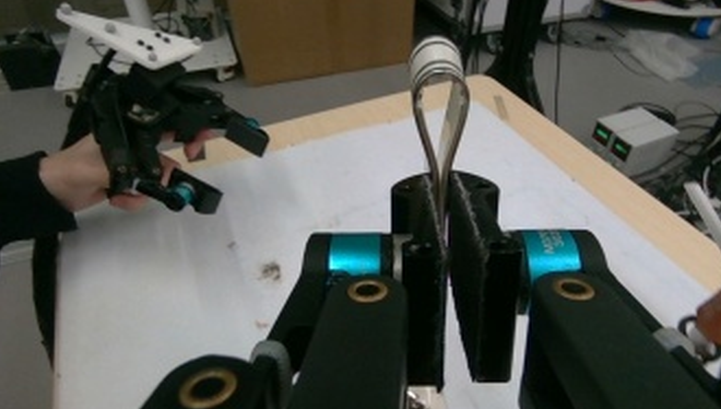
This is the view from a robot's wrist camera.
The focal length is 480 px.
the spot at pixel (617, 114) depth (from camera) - 5 feet.
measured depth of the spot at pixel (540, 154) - 2 feet.
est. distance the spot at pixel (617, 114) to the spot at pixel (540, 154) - 4 feet.
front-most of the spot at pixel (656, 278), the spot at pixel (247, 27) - The spot at pixel (656, 278).
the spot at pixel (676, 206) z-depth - 4 feet.
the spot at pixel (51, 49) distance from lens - 7 feet.
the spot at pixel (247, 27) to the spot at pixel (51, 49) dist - 3 feet.
